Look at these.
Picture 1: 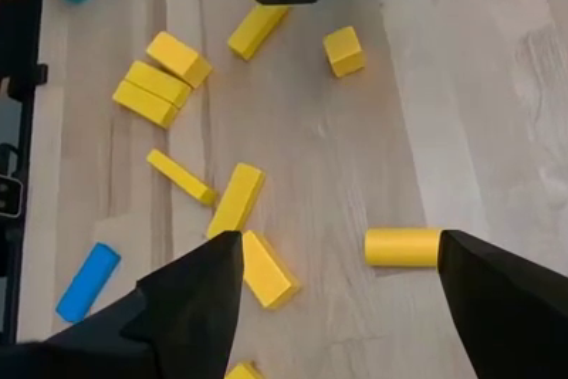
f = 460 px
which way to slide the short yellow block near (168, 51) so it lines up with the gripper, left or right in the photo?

Right.

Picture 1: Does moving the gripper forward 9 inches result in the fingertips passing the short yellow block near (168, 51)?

No.

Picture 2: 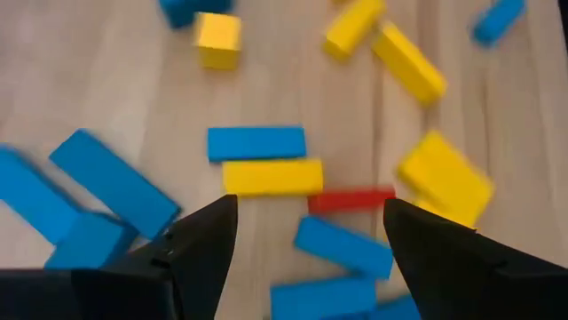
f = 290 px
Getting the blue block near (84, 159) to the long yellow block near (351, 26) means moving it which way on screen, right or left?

Right.

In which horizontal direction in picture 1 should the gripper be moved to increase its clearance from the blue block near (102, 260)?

Right.

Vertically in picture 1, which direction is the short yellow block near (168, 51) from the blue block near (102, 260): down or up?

Up.

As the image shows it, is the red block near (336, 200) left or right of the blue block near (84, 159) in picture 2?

Right.

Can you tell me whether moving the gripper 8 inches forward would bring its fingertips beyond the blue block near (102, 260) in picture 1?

No.

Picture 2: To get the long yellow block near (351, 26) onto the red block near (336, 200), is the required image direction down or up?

Down.

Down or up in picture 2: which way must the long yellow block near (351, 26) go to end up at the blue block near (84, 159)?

Down.

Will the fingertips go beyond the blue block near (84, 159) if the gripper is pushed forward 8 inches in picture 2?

Yes.

